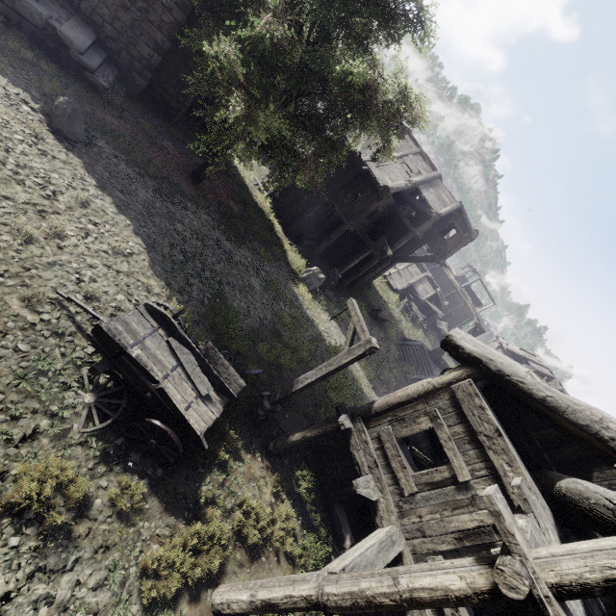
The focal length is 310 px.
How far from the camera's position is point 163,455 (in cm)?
635

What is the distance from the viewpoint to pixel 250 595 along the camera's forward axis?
5188mm

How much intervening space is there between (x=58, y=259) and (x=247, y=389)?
5696 mm

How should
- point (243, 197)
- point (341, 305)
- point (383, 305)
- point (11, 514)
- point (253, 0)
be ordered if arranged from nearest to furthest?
point (11, 514) → point (253, 0) → point (243, 197) → point (341, 305) → point (383, 305)

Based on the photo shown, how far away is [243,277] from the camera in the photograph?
13.2m

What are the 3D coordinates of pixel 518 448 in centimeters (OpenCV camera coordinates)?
(490, 326, 717)

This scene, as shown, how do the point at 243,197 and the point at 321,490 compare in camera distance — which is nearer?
the point at 321,490

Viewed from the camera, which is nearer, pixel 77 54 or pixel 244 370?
pixel 244 370

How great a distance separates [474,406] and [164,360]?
6.43 m

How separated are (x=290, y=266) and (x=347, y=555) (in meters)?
14.5

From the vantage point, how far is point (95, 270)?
7.51 metres

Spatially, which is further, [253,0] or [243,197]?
[243,197]

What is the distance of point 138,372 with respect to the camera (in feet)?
18.7

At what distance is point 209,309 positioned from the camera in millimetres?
9414

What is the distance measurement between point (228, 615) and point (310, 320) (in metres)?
11.5

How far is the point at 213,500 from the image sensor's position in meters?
6.70

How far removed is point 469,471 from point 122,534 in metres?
6.20

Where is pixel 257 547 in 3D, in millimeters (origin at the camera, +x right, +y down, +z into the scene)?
(-1143, 5409, 6965)

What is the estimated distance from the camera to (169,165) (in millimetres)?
13633

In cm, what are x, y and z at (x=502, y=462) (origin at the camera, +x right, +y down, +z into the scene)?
(349, 277, 552)

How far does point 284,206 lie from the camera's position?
20469 mm

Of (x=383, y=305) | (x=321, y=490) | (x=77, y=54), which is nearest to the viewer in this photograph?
(x=321, y=490)

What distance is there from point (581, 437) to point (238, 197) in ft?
57.9
